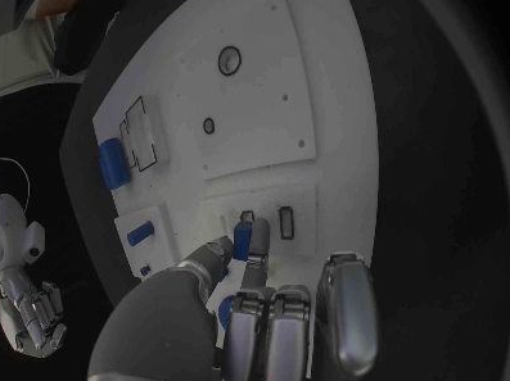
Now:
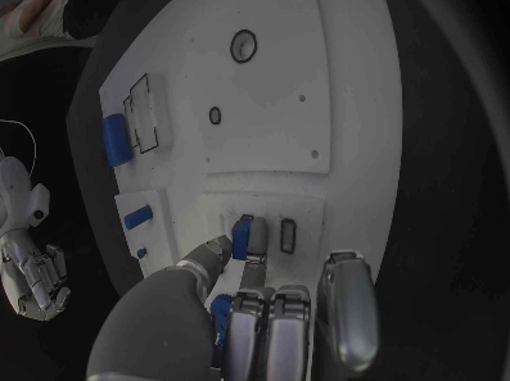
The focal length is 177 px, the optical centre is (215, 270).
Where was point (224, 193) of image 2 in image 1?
[223, 195]
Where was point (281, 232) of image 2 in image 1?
[280, 221]
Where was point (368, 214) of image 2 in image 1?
[355, 188]
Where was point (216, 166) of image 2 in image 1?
[213, 171]
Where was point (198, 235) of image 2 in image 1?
[200, 242]
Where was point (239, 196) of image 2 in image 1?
[237, 195]
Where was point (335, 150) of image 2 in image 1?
[319, 137]
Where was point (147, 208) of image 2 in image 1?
[148, 224]
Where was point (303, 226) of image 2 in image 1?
[299, 210]
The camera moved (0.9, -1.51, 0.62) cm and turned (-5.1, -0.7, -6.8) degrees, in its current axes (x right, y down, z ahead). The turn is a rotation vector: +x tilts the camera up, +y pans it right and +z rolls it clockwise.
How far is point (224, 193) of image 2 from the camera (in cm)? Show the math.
In image 1: (223, 195)
Lens distortion: too large to triangulate
Estimated depth ≈ 15.1 cm
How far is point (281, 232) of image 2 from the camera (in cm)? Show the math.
In image 1: (280, 221)
Lens distortion: too large to triangulate
Estimated depth ≈ 13.1 cm
